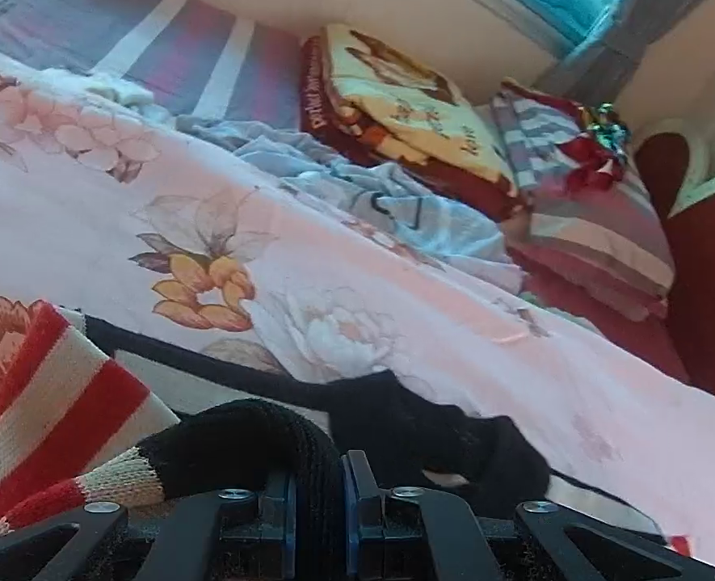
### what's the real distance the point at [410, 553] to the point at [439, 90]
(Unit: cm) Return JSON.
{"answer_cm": 158.9}

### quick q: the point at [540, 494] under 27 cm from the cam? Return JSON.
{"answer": false}

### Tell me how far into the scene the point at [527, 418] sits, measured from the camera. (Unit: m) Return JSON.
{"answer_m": 0.400}

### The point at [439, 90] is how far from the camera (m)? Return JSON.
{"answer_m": 1.563}

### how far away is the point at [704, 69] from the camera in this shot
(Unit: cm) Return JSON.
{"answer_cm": 181.3}

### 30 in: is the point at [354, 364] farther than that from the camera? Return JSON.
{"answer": false}

